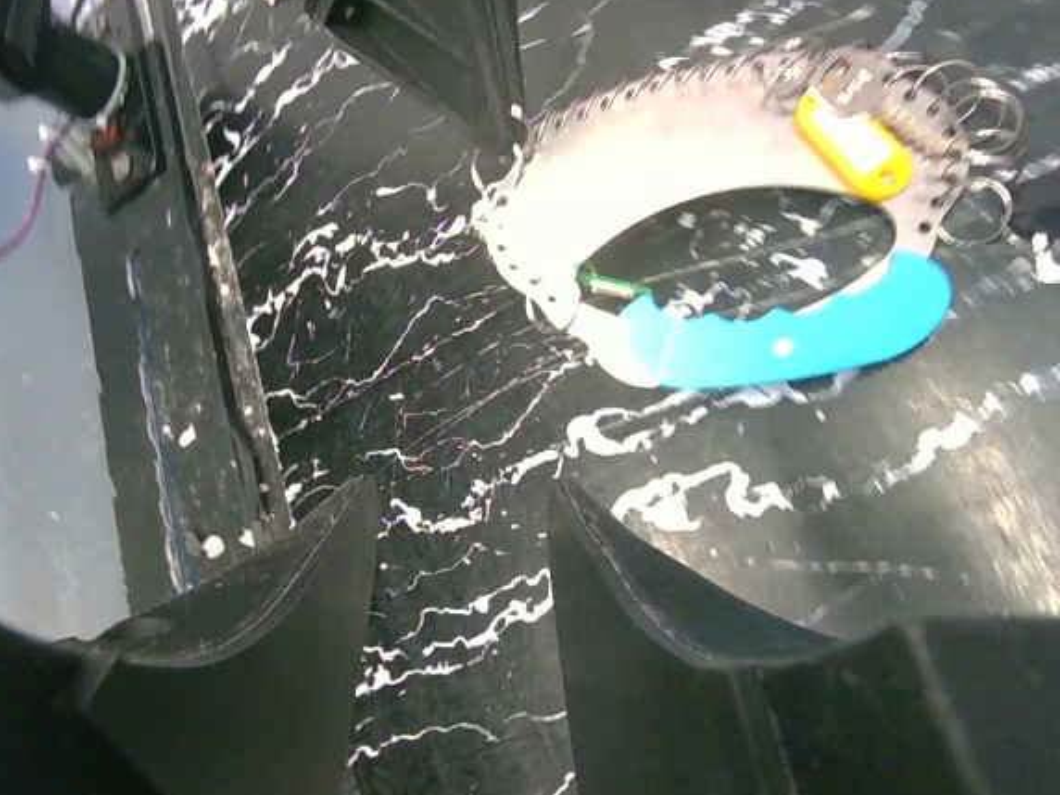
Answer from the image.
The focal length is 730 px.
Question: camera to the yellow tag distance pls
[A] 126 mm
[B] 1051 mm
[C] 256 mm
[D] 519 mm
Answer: C

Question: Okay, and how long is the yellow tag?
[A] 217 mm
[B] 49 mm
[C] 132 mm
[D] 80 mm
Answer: B

